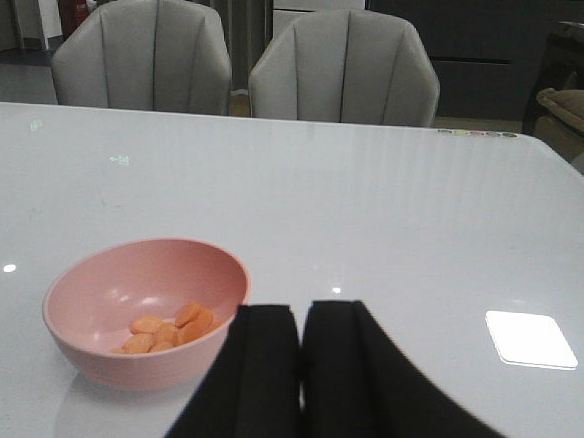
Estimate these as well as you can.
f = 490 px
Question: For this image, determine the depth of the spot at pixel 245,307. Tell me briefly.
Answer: 11.8 centimeters, roughly.

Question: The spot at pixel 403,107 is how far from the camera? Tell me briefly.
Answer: Maybe 124.9 centimeters.

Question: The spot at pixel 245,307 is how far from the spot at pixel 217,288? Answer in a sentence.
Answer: I get 27.6 centimeters.

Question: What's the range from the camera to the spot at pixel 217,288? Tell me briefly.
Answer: Depth: 38.8 centimeters.

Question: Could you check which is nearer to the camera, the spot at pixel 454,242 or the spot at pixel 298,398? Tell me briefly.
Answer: The spot at pixel 298,398, by the look of it.

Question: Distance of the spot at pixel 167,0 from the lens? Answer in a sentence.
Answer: The depth is 136.8 centimeters.

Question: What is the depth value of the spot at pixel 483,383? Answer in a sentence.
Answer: The spot at pixel 483,383 sits about 35.2 centimeters away.

